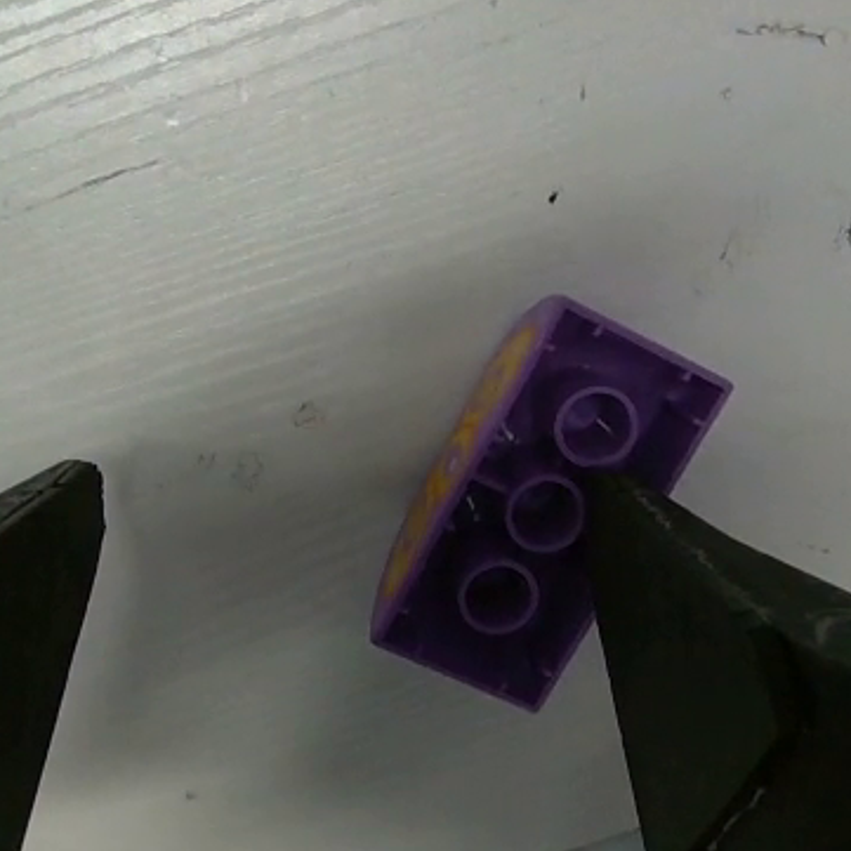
How far apart sideways are the gripper tips and the purple brick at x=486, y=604, and in what direction? [centimeters] Reply in plain English.
Lining my fingers up with the purple brick takes a sideways move of 2.4 cm to the right.
